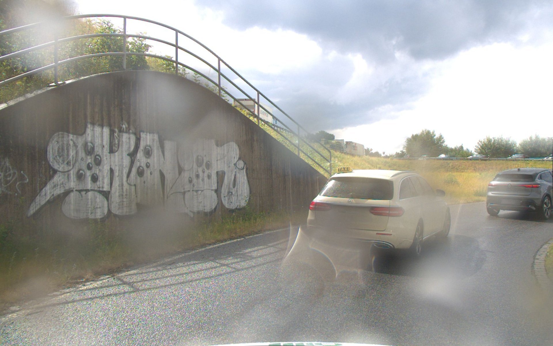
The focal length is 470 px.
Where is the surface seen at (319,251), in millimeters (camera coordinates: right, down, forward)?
(687, 1372, 8243)

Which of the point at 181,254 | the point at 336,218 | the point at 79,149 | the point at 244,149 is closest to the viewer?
the point at 336,218

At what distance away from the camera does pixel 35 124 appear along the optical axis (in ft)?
26.6

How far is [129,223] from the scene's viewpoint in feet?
33.5

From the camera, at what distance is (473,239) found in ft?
33.6

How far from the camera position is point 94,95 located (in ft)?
31.0

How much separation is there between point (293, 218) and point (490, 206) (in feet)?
21.8

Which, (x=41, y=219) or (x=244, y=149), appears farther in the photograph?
(x=244, y=149)

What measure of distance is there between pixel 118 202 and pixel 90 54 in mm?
3447

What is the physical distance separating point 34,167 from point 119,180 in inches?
84.3

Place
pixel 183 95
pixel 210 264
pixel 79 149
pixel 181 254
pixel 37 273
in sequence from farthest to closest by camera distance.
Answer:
pixel 183 95, pixel 79 149, pixel 181 254, pixel 210 264, pixel 37 273

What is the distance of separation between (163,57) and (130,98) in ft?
7.99

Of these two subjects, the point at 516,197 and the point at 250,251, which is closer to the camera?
the point at 250,251

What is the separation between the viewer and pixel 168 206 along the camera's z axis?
1142 centimetres

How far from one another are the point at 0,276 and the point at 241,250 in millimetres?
3759

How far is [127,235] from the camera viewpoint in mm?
9601

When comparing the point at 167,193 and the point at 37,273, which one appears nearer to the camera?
the point at 37,273

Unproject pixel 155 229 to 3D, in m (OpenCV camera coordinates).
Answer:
(-2.72, 1.22, 10.08)

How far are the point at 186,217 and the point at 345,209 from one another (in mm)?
5611

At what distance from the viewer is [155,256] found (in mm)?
7633

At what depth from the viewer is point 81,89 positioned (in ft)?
30.0

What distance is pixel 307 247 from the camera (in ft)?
26.8

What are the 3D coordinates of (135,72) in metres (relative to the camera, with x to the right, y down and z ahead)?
(-3.32, -2.11, 10.61)
